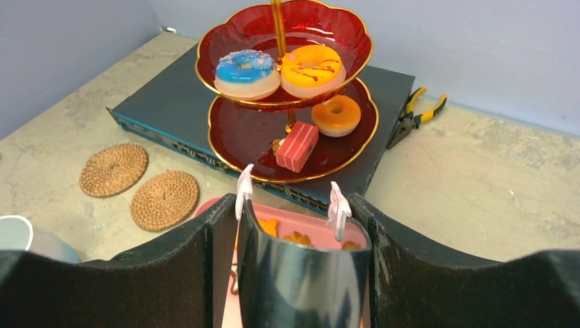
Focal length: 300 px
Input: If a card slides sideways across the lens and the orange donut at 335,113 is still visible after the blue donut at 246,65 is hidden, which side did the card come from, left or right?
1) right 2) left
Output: 2
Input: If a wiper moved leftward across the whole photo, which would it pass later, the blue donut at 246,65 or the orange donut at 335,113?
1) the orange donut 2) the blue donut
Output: 2
